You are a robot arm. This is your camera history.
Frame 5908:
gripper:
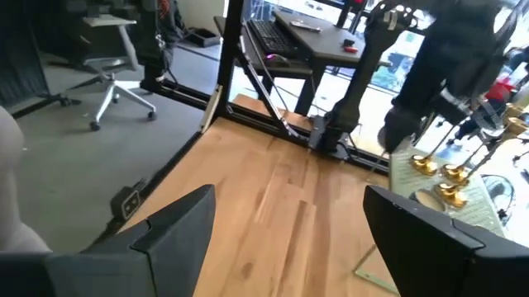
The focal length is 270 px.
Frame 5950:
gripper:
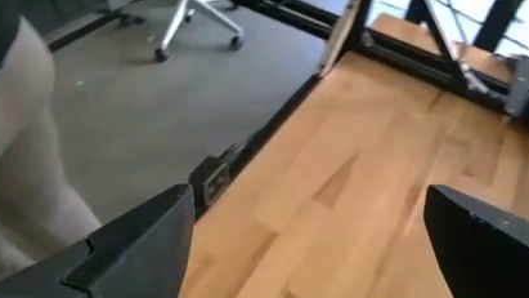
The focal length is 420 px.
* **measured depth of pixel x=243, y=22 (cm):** 239
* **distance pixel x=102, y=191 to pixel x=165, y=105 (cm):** 50
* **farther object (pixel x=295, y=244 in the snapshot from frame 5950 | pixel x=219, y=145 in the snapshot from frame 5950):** pixel x=219, y=145 in the snapshot from frame 5950
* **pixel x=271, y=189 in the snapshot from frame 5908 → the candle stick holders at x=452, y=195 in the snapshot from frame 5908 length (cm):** 40
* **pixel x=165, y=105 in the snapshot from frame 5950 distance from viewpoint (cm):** 189
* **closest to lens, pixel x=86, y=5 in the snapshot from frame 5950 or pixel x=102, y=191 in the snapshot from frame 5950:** pixel x=102, y=191 in the snapshot from frame 5950
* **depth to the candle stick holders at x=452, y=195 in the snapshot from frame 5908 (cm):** 56
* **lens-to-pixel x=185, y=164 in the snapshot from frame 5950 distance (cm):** 167
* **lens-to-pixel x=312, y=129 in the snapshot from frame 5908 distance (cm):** 91
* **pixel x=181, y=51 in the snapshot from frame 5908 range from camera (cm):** 323
